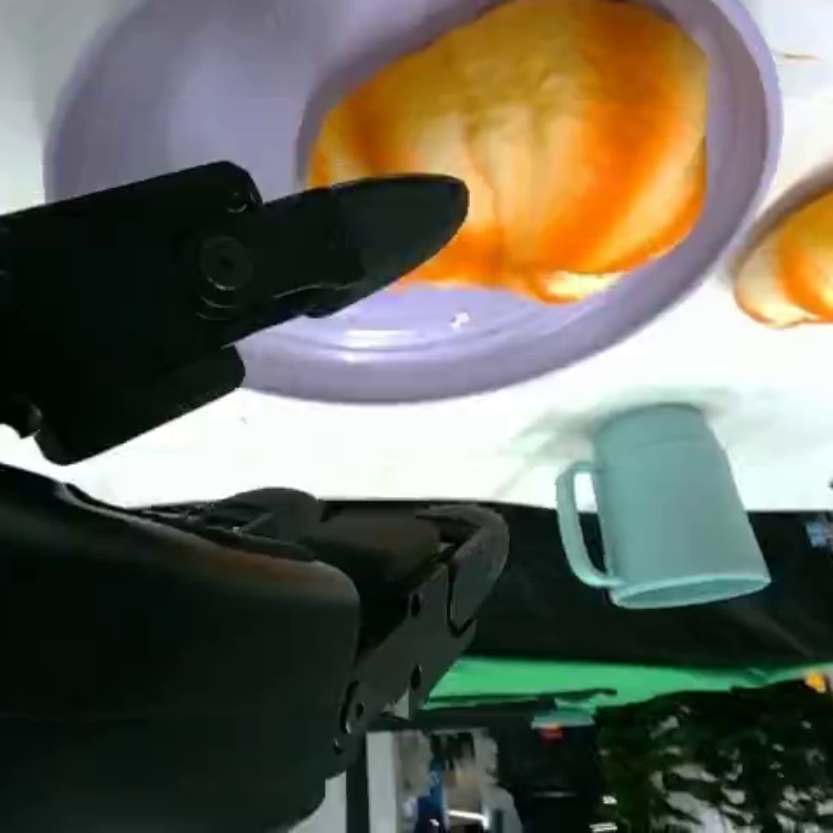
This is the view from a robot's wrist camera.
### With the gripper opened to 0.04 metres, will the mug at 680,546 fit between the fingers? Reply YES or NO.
NO

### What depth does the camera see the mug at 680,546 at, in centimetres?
The mug at 680,546 appears at a camera distance of 33.3 centimetres.

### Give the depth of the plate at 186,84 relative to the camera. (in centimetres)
The plate at 186,84 lies at roughly 16.5 centimetres from the camera.

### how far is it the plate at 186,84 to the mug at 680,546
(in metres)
Between the plate at 186,84 and the mug at 680,546, the distance is 0.295 metres.

